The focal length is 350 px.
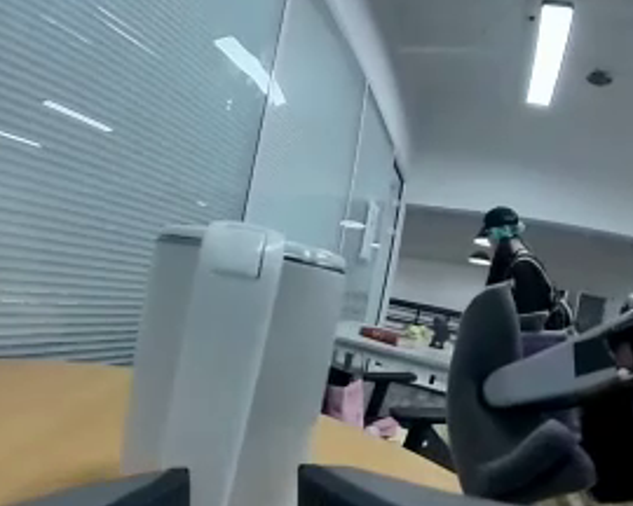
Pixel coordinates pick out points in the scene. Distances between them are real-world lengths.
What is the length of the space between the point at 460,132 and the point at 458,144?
153 mm

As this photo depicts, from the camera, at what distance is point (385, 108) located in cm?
292.9

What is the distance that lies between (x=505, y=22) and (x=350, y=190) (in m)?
2.263

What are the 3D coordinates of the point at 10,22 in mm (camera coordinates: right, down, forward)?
(-526, -450, 450)

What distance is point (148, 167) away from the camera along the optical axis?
2.688ft

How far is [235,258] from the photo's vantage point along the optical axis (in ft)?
0.403

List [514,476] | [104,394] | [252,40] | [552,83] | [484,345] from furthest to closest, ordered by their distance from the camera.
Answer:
1. [552,83]
2. [252,40]
3. [104,394]
4. [484,345]
5. [514,476]

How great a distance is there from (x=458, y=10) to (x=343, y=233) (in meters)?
2.359

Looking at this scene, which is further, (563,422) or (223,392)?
(563,422)

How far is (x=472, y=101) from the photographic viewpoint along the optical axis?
4176mm

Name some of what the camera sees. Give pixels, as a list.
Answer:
- kettle (244, 411)

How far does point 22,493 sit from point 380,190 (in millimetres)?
3213

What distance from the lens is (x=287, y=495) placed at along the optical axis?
18.9 cm

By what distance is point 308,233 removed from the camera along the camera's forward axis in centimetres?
178.6

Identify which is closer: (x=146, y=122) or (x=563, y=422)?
(x=563, y=422)

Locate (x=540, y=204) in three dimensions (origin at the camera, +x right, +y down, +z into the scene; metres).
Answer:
(2.683, -0.619, 4.046)

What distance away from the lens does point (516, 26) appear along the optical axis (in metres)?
2.831

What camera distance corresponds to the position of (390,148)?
336.4 centimetres
